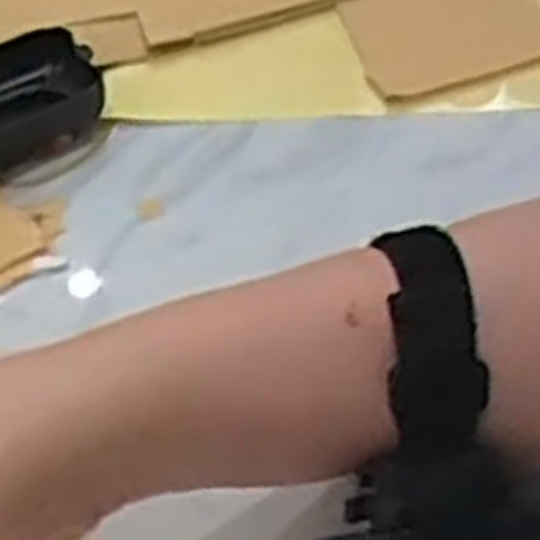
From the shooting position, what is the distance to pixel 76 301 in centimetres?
48.5

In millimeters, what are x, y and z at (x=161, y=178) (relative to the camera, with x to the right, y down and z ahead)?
(-43, -37, 532)

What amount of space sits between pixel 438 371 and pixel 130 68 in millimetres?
253

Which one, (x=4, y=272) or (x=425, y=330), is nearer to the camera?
(x=425, y=330)

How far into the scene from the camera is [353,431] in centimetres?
35.9

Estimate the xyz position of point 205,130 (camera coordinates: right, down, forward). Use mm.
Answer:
(-26, -57, 542)

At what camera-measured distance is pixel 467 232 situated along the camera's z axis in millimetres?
391

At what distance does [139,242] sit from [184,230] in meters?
0.02

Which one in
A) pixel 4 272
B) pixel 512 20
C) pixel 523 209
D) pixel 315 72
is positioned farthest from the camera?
pixel 512 20

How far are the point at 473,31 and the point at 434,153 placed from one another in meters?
0.31

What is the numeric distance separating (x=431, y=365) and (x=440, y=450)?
2.5 centimetres

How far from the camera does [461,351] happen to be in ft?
1.17

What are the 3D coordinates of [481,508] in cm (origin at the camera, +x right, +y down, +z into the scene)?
(5.8, 6.6, 36.4)

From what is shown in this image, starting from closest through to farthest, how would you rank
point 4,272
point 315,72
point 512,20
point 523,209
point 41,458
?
point 41,458 → point 523,209 → point 4,272 → point 315,72 → point 512,20

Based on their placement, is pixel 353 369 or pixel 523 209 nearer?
pixel 353 369

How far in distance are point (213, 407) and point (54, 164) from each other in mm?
221

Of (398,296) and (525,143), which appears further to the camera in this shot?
(525,143)

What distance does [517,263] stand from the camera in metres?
0.39

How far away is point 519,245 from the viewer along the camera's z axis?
39.2 centimetres

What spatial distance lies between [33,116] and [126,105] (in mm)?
38

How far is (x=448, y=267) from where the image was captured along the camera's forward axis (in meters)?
0.36

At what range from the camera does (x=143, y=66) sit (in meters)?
0.56

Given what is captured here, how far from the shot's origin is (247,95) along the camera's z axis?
56.9 centimetres
